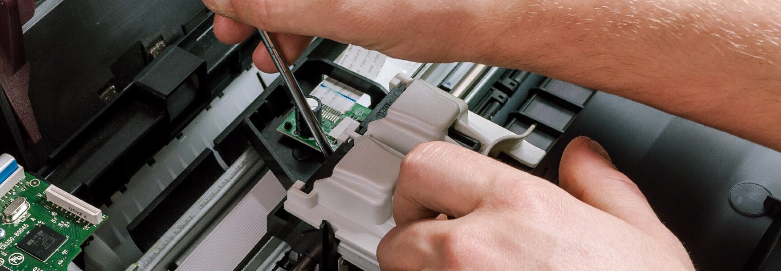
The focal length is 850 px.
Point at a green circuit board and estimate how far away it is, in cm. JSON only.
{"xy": [326, 123], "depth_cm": 46.2}
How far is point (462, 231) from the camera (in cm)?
31.3
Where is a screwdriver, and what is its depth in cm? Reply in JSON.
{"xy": [296, 95], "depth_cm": 41.1}
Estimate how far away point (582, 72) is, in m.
0.388
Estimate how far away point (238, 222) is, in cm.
44.4
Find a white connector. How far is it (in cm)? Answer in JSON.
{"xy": [74, 204], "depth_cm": 40.6}
